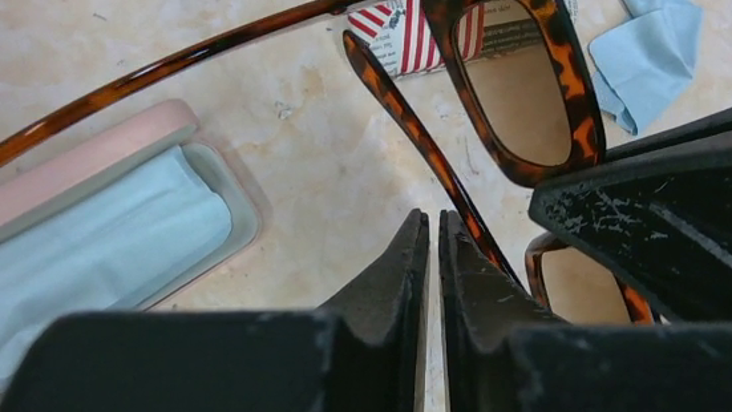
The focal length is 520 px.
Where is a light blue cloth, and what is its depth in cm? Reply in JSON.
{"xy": [644, 57], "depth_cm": 39.3}
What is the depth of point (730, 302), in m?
0.11
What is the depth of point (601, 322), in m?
0.15
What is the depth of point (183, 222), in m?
0.29
